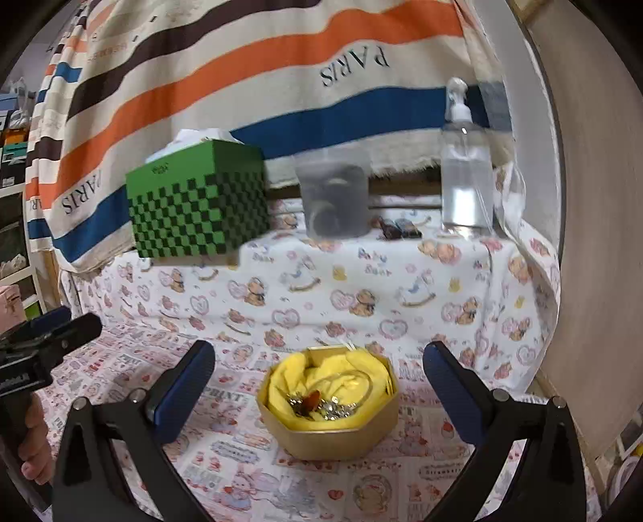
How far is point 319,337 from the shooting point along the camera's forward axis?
30.6 centimetres

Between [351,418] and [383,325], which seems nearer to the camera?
[351,418]

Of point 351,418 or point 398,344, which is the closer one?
point 351,418

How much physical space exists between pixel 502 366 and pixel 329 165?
0.36 m

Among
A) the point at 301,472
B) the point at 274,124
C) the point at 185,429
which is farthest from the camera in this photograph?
the point at 274,124

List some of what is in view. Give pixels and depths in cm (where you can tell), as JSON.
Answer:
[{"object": "translucent cup", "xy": [336, 197], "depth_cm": 26.7}, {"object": "wooden panel", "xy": [595, 240]}, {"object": "gold octagonal box", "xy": [328, 435], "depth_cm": 14.4}, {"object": "green checkered tissue box", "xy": [197, 204], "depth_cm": 25.1}, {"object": "clear spray bottle", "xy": [466, 177]}]

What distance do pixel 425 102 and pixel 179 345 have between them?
504 mm

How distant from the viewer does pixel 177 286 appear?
324 mm

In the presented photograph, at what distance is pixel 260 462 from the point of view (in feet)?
0.50

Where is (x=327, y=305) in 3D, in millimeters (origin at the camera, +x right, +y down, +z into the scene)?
(9, 41, 290)

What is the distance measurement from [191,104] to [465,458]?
58.6cm

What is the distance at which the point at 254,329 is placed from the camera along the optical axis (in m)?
0.32

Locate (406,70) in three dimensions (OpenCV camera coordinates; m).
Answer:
(0.118, -0.273, 0.236)

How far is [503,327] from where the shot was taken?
0.25m

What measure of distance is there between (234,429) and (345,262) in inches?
8.12

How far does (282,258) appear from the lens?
281mm

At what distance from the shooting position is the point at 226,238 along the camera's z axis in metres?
0.27

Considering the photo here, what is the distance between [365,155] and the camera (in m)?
0.26
